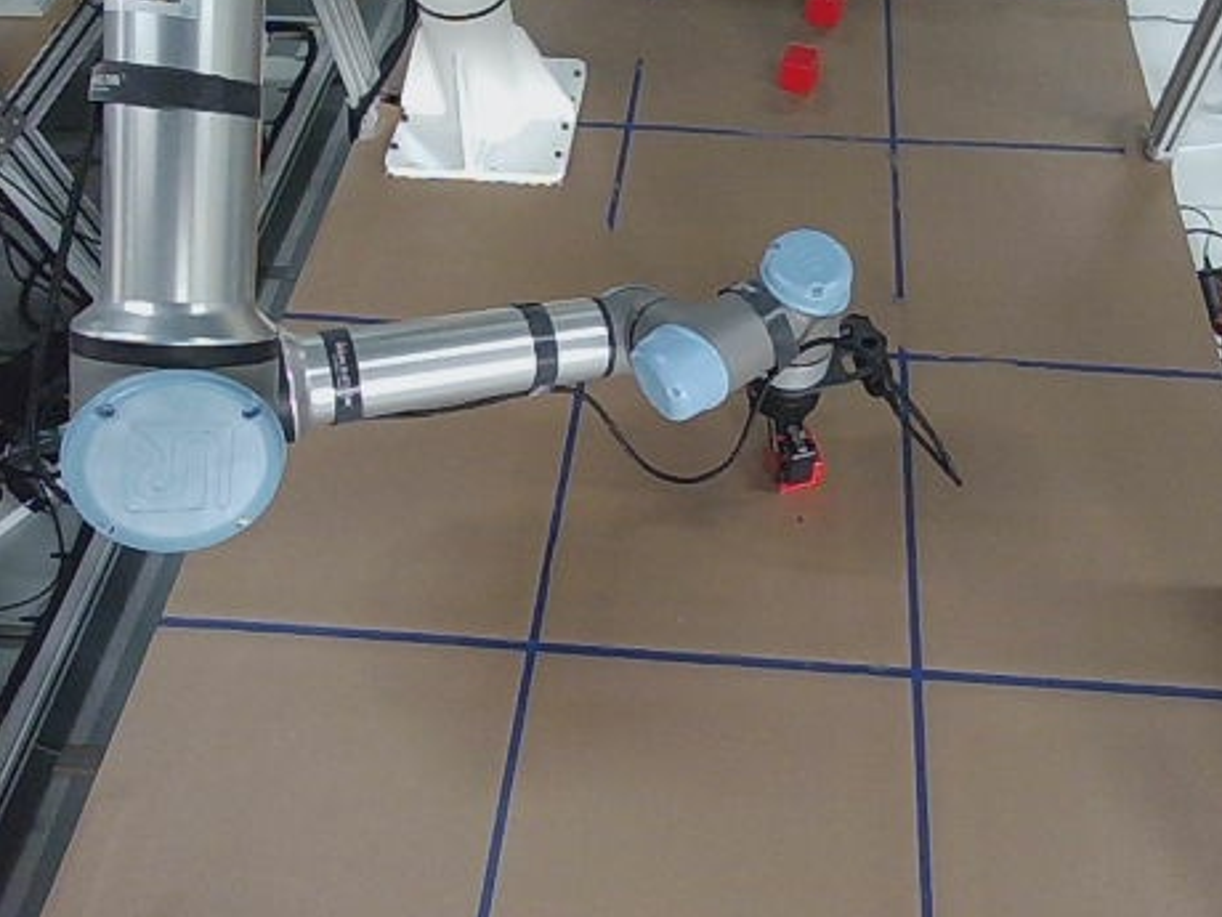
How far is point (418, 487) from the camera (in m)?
1.133
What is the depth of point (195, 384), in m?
0.562
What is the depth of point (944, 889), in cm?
89.3
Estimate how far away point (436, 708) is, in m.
0.985
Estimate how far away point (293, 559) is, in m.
1.083
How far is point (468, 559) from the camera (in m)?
1.079
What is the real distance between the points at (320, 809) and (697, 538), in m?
0.453
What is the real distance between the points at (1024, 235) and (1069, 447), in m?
0.341
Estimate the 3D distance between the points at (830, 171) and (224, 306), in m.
0.983
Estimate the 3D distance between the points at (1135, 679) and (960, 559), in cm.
20.8
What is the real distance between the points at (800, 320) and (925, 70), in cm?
90.7
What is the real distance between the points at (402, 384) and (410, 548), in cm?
36.5
